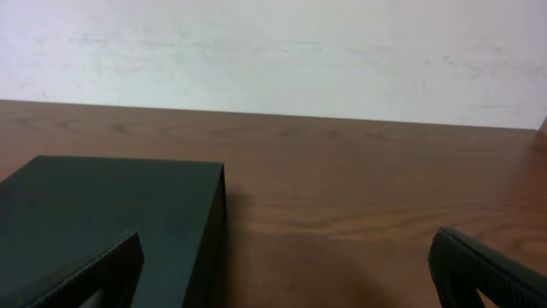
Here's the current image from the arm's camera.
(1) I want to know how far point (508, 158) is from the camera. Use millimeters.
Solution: 490 mm
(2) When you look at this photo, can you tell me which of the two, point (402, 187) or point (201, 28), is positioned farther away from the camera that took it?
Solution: point (201, 28)
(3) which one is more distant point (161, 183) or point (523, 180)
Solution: point (523, 180)
